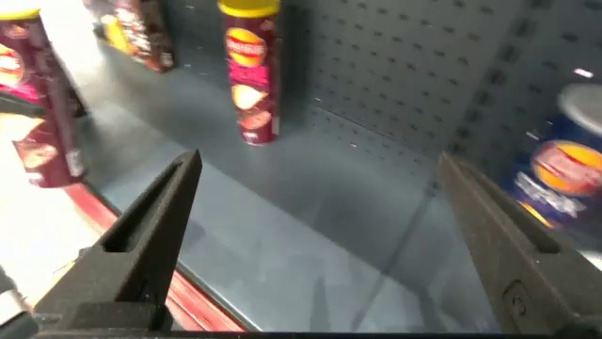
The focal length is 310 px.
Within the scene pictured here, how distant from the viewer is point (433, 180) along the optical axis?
0.430m

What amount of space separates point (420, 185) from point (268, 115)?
0.243 meters

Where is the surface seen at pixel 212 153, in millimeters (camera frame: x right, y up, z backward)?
(-134, 24, -473)

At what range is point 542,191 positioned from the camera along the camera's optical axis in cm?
31.1

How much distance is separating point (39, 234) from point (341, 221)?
0.534 meters

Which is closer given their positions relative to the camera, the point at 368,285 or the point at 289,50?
the point at 368,285

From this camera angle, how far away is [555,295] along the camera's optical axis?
0.218 feet

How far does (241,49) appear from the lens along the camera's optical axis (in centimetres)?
37.9

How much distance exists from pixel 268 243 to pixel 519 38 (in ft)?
1.120

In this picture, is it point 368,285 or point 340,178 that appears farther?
point 340,178

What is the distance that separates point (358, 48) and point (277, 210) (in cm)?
23.4

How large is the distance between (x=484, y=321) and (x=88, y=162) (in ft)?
1.815

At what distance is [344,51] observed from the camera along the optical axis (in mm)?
401

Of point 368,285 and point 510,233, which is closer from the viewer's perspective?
point 510,233

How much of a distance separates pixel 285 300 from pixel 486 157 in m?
0.295

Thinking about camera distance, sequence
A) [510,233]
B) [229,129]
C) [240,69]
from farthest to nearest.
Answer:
1. [229,129]
2. [240,69]
3. [510,233]

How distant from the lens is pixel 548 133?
29.5 centimetres

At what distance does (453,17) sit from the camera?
12.25 inches

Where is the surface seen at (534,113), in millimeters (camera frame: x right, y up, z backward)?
(249, 59, -322)

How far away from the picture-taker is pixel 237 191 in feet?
1.411

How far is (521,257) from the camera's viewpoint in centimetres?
7.6

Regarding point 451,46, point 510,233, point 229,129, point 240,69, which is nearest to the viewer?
point 510,233

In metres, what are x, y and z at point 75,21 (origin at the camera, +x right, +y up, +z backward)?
(-0.545, 0.362, -0.745)
